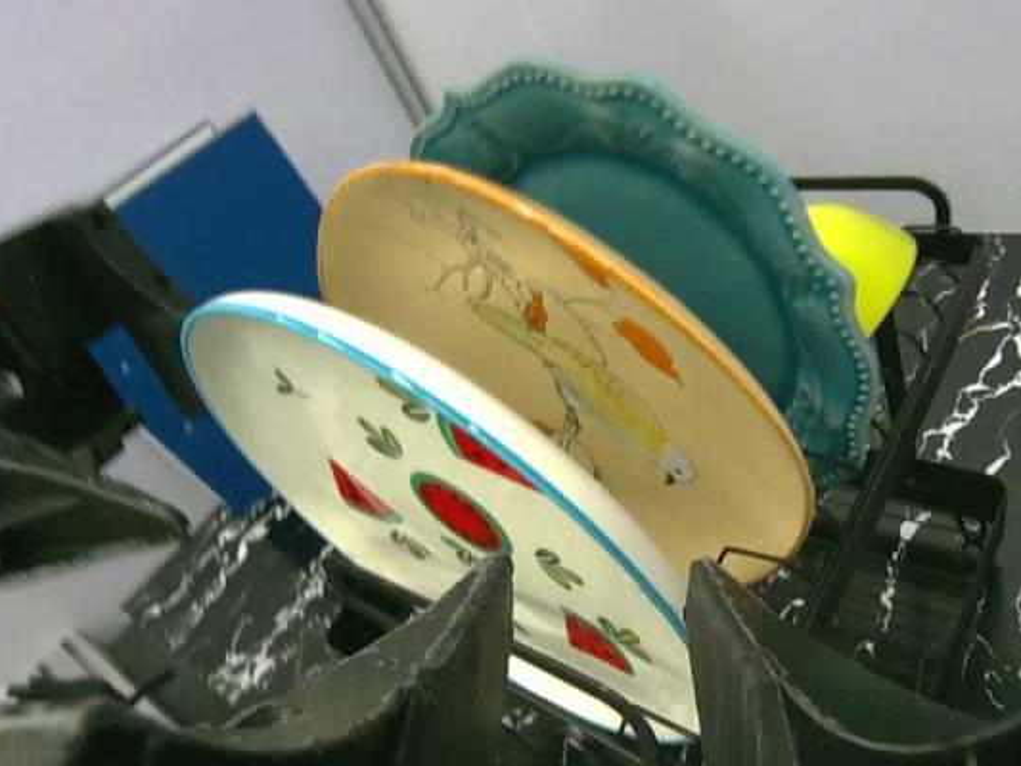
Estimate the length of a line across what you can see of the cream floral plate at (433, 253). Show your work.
Actual size ~ 17.3 cm
Opposite edges: (344, 180), (806, 532)
Apparent size = sqrt((806 - 344)**2 + (532 - 180)**2) = 581 px
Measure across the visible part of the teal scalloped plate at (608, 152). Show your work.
Actual size ~ 15.4 cm
Opposite edges: (492, 77), (878, 391)
Apparent size = sqrt((878 - 492)**2 + (391 - 77)**2) = 498 px
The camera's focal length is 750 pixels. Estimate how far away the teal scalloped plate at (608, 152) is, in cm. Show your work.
Depth = focal length * actual size / apparent size = 750 * 15.4 / 498 = 23.2 cm
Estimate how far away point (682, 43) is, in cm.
72.1
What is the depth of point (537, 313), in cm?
24.9
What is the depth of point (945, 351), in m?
0.300
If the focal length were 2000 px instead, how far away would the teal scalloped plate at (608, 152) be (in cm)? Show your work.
Depth = focal length * actual size / apparent size = 2000 * 15.4 / 498 = 61.8 cm
